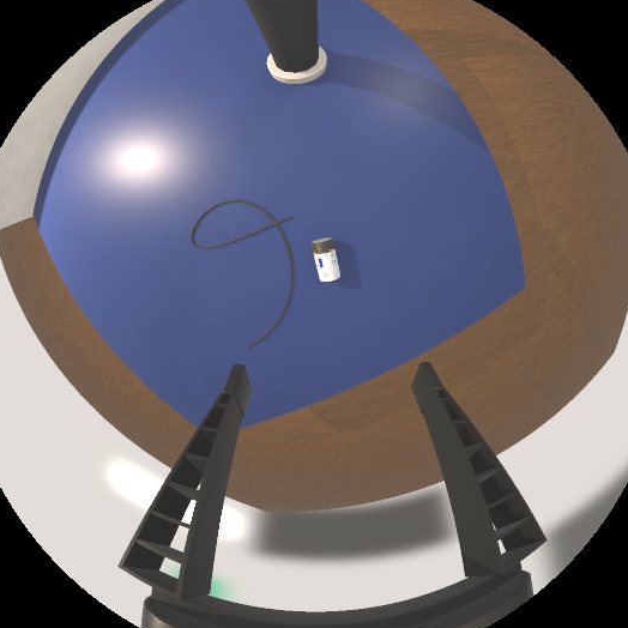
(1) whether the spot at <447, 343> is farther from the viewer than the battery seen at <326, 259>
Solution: Yep
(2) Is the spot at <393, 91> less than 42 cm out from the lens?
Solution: Yep
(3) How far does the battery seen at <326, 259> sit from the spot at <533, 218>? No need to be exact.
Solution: 150 cm
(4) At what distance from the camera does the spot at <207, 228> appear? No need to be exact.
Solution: 32 cm
